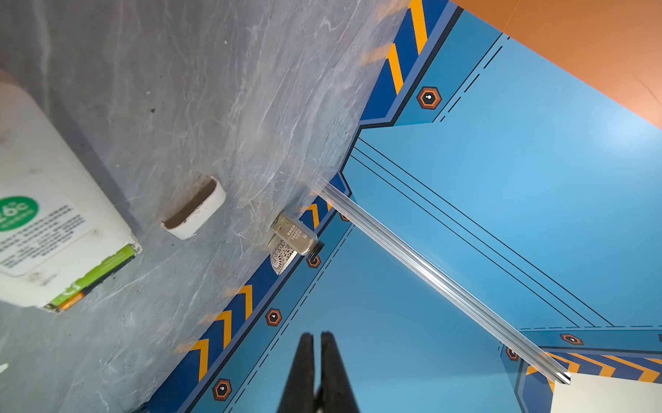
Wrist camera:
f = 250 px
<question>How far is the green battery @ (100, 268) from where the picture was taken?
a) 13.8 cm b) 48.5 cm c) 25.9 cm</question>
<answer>a</answer>
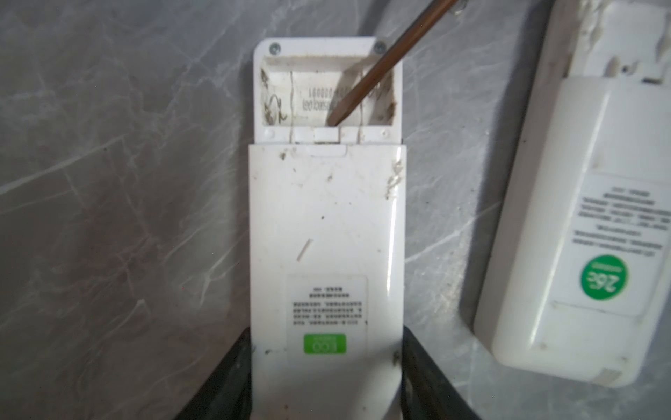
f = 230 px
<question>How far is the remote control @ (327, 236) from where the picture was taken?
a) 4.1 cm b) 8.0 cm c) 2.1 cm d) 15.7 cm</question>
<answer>b</answer>
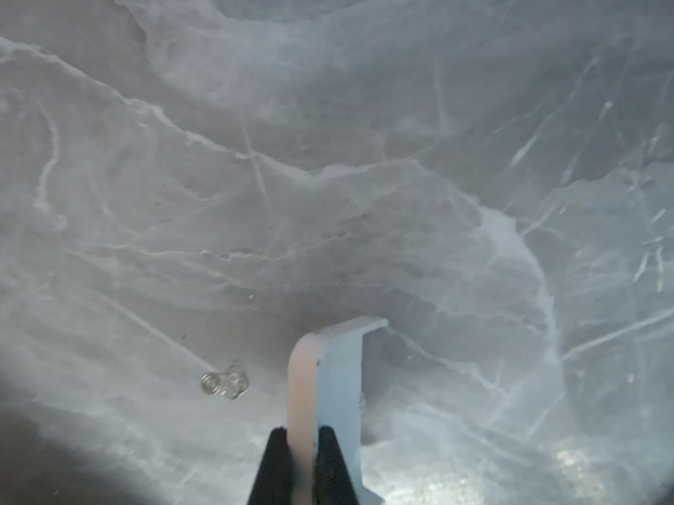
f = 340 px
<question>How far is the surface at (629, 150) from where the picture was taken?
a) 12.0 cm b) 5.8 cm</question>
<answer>a</answer>
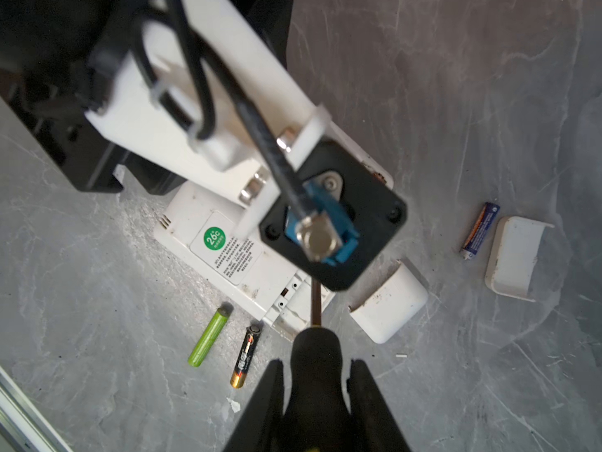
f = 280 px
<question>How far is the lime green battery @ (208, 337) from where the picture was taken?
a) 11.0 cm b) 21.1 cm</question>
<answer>b</answer>
